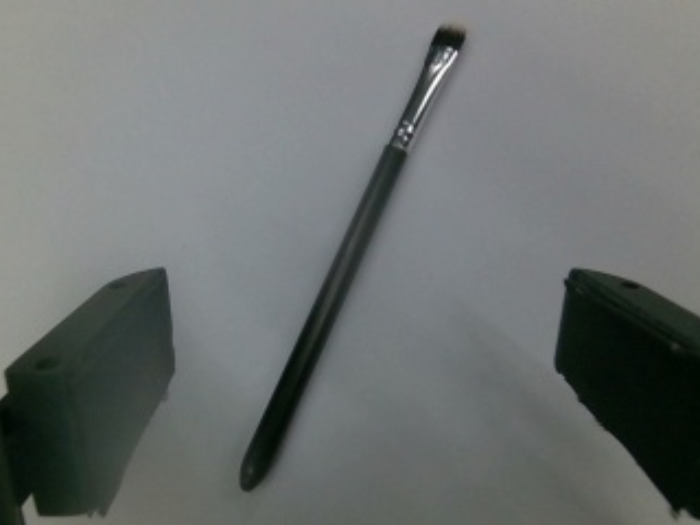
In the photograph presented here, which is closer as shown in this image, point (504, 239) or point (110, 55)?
point (504, 239)

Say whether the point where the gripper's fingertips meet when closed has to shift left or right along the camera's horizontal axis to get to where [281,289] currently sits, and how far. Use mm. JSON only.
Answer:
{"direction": "left", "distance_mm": 21}

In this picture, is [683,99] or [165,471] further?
[683,99]

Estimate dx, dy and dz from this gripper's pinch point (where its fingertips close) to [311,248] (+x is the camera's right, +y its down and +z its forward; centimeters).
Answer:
(-1.3, -1.0, 2.5)

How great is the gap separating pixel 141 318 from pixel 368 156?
3.40 inches

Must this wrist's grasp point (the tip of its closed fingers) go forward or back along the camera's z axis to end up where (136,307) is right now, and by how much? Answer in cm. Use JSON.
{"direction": "back", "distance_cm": 3.1}

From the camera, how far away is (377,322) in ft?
0.432

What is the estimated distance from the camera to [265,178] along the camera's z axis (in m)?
0.144

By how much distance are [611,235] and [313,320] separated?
8.6cm

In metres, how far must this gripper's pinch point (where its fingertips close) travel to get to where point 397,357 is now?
0.027

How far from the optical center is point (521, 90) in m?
0.150

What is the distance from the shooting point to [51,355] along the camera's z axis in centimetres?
6.5

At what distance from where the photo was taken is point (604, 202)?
0.139 m

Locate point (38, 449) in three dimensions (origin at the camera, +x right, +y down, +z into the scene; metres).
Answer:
(-0.043, 0.026, 0.063)

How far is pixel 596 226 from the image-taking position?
0.137m

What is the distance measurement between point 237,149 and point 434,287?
0.073 meters

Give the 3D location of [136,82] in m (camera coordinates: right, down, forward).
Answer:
(-0.072, -0.061, 0.155)

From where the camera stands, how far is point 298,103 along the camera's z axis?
0.495 ft

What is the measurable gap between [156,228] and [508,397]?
0.110 m

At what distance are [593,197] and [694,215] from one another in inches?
1.05

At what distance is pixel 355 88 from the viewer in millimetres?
152

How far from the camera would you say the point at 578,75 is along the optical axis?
15.0cm

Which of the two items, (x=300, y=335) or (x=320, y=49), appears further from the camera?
(x=320, y=49)

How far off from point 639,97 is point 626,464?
0.105m

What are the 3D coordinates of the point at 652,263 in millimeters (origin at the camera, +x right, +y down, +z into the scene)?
(82, 0, 134)
